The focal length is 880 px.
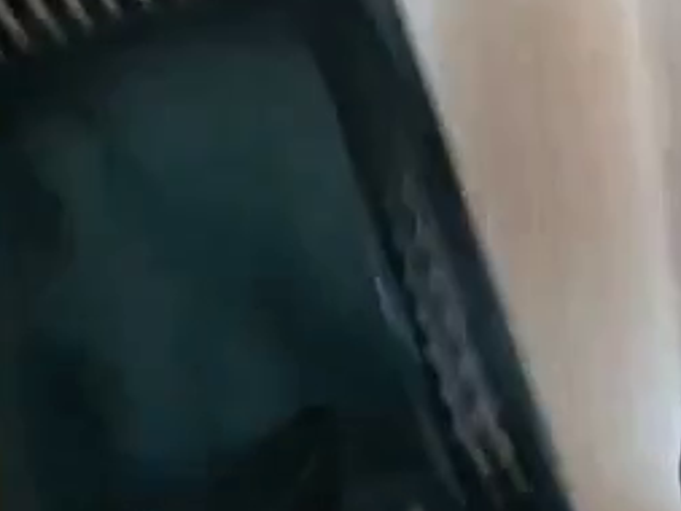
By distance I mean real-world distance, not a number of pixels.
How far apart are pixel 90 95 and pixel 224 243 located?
1.89 inches

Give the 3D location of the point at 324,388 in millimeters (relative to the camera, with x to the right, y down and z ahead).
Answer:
(-3, 27, 174)

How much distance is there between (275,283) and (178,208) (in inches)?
1.09

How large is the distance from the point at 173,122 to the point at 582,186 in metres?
0.090

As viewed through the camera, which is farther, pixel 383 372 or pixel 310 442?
pixel 383 372

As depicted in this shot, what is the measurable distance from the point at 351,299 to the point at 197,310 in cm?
3.2

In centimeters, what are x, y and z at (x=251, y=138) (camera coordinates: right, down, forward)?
(-1.9, -2.5, 19.2)

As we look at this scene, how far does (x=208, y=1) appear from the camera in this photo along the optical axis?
0.666ft

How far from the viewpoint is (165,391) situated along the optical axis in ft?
0.593

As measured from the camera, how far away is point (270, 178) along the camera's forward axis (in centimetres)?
18.9

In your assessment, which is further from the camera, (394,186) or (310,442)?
(394,186)

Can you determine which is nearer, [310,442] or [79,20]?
[310,442]

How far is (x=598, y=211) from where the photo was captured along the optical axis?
0.174m

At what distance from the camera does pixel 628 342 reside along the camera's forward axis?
0.166 m

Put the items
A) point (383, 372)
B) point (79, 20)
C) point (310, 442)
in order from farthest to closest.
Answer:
1. point (79, 20)
2. point (383, 372)
3. point (310, 442)

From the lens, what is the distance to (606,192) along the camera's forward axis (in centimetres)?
17.5

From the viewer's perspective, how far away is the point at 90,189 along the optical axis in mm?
196

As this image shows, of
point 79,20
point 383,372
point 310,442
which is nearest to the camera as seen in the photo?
point 310,442

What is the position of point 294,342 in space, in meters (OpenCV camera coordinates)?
(-0.009, 0.018, 0.178)

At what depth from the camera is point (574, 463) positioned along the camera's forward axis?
161mm

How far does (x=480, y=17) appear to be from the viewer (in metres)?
0.191

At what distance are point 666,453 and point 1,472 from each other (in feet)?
0.438

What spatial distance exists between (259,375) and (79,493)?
1.71 inches
